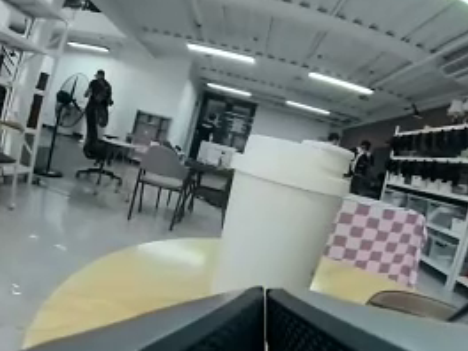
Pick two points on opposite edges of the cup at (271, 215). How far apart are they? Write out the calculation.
True size ≈ 7.2 cm
Edge pixels: (228, 209), (333, 225)
Size in pixels = √((333 - 228)² + (225 - 209)²) = 106 px
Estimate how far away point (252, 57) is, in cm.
422.1
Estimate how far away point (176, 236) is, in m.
2.341
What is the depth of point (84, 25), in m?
4.183
